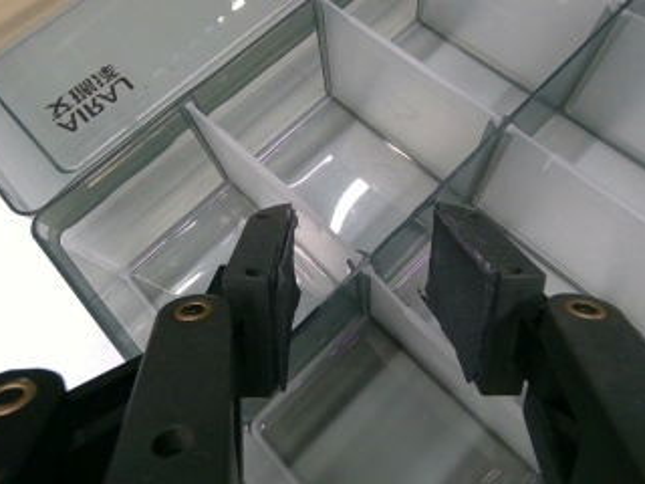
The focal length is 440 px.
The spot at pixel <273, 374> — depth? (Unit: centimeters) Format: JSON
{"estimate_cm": 7.4}
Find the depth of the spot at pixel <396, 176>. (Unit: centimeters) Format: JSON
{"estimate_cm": 14.5}
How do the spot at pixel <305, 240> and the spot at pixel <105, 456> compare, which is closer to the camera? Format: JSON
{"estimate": "spot at pixel <105, 456>"}
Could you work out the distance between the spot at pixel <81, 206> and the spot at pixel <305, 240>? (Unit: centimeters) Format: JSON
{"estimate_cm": 6.0}
